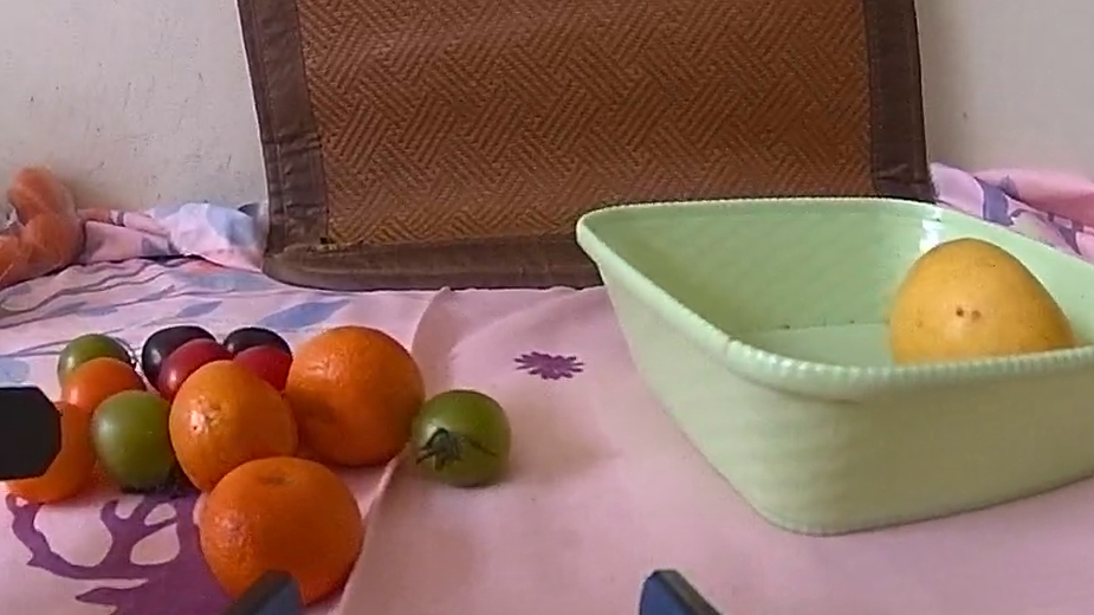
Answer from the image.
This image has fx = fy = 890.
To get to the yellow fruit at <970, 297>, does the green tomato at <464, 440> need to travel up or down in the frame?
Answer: up
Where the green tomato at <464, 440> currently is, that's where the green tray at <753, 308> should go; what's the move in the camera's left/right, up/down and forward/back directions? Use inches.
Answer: 4.5 left / 1.8 down / 4.0 back
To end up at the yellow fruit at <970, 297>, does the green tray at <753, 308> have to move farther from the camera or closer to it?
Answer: closer
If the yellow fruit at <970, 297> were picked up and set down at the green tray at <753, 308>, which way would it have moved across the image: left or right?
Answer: left
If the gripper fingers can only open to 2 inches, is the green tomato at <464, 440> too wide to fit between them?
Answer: nope
